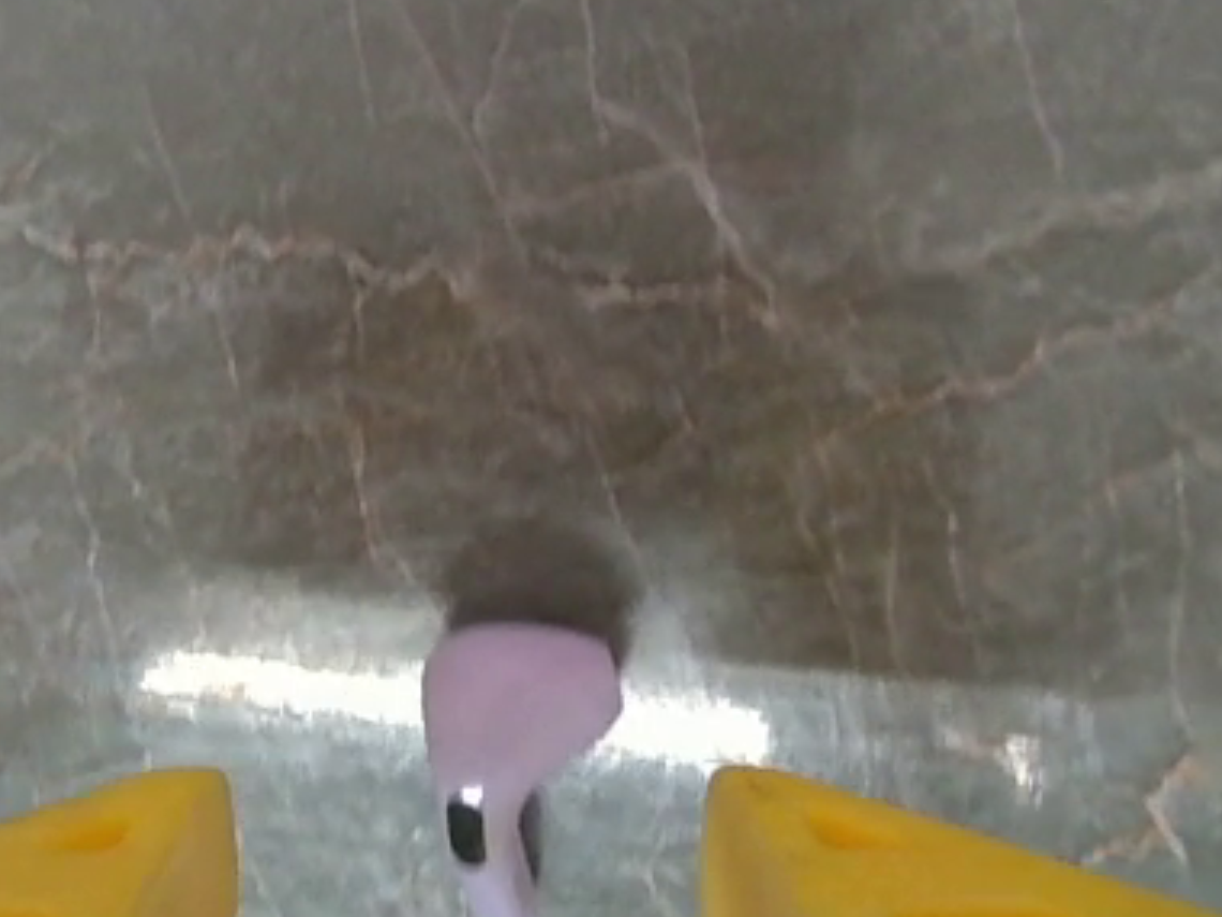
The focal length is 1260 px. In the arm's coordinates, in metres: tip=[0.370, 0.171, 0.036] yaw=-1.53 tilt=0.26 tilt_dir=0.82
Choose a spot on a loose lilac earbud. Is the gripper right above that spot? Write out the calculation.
Loose lilac earbud: at (512, 764)
Spot straight below the gripper: (481, 777)
Offset right in the picture ≈ 0.002 m
Offset up in the picture ≈ 0.001 m
Picture right, in the arm's axes = (cos(yaw), sin(yaw)) = (cos(-1.53), sin(-1.53)) = (0.041, -0.999)
Picture up, in the arm's axes = (-sin(yaw), cos(yaw)) = (0.999, 0.041)
Move = offset right · picture right + offset up · picture up = 0.002 · (0.041, -0.999) + 0.001 · (0.999, 0.041) = (0.001, -0.002) m
Goal = tip + move = (0.370, 0.171) + (0.001, -0.002) = (0.371, 0.169) m
Length of the move = √(0.001² + (-0.002)²) = 0.002 m
Lined up (within 0.02 m)? 0.002 < 0.02, so yes
